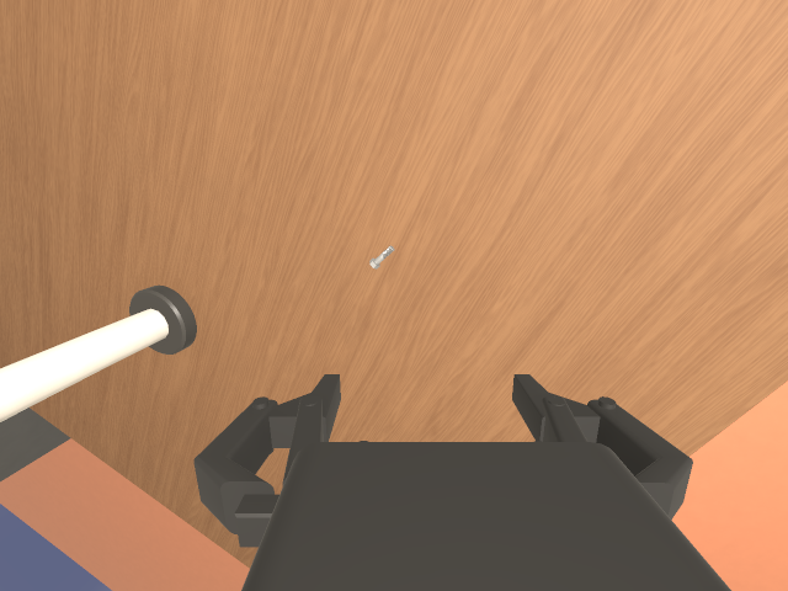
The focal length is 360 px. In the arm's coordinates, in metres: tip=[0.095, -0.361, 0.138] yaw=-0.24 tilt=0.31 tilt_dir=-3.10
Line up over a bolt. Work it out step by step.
Bolt: pixel (381, 257)
Spot straight below the gripper: (479, 256)
Gap right in the picture ≈ -0.091 m
Gap up in the picture ≈ -0.006 m
Picture right, in the arm's axes = (cos(yaw), sin(yaw)) = (cos(-0.24), sin(-0.24)) = (0.971, -0.238)
Picture up, in the arm's axes = (-sin(yaw), cos(yaw)) = (0.238, 0.971)
Move = gap right × picture right + gap up × picture up = -0.091 × (0.971, -0.238) + (-0.006) × (0.238, 0.971) = (-0.090, 0.016) m
Goal = tip + move = (0.095, -0.361) + (-0.090, 0.016) = (0.005, -0.345) m
Length of the move = √((-0.090)² + 0.016²) = 0.091 m
Lined up to begin with (within 0.02 m)? 0.091 ≥ 0.02, so no
